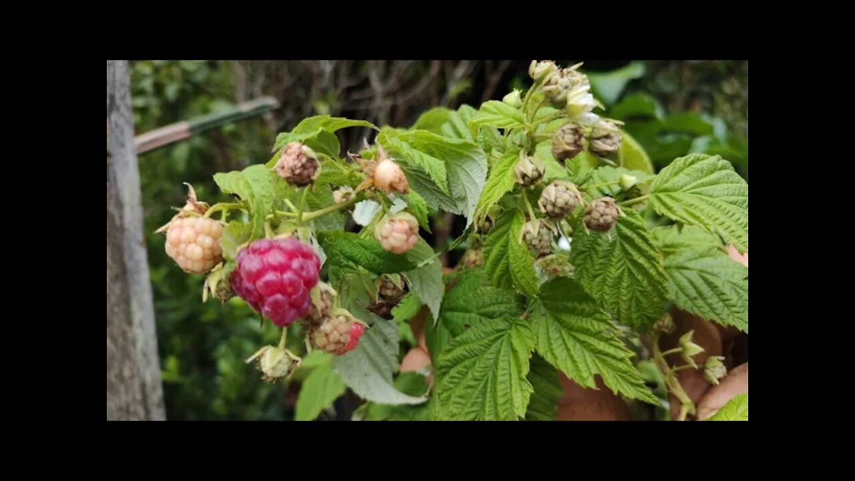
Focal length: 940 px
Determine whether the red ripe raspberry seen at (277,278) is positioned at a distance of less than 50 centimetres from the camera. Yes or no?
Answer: yes
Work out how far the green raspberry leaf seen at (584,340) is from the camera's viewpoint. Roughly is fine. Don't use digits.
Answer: twenty-five centimetres
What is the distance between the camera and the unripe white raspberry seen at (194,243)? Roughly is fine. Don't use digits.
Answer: twenty-one centimetres
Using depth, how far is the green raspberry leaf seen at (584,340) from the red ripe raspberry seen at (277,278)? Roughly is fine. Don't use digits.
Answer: nine centimetres
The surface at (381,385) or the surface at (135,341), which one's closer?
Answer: the surface at (381,385)
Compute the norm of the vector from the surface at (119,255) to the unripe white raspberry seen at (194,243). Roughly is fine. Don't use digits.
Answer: thirteen centimetres
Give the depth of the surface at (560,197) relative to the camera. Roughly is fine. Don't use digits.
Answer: twenty-three centimetres
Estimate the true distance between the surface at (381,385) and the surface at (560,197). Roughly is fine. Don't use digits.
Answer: eight centimetres
